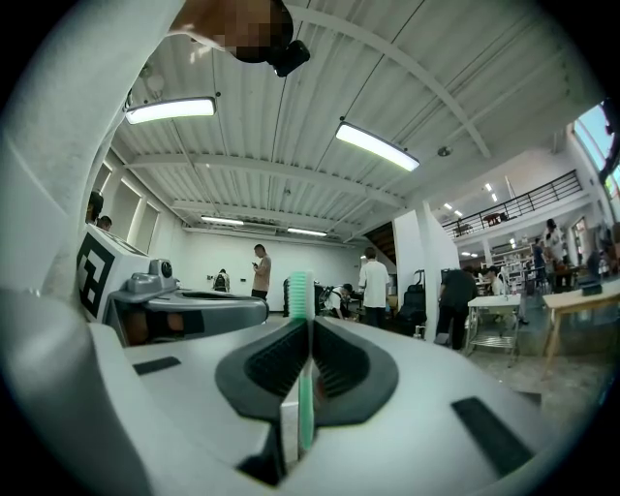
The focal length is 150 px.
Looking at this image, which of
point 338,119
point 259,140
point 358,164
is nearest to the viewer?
point 338,119

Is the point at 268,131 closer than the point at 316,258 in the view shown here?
Yes

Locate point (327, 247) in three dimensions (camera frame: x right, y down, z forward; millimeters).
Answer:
(467, -2, 4080)

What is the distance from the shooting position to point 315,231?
3287 mm

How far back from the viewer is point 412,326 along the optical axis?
1904 millimetres

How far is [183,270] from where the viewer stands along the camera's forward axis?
11.217 ft

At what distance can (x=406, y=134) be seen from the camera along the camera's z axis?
1.18m

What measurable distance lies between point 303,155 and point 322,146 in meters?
0.24

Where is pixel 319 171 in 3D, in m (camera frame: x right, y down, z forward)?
(0.105, -1.003, 1.813)

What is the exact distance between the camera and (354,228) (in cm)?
317.0

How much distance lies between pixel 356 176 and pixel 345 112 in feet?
2.89

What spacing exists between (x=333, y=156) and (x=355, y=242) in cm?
271.8

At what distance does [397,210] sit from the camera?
245.6 cm

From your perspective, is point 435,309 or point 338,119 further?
point 435,309

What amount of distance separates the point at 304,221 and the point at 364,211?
1.18m

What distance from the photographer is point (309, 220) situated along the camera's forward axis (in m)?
2.88

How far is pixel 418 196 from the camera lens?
207.6 centimetres

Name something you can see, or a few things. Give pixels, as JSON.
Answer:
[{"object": "toothbrush", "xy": [300, 290]}]
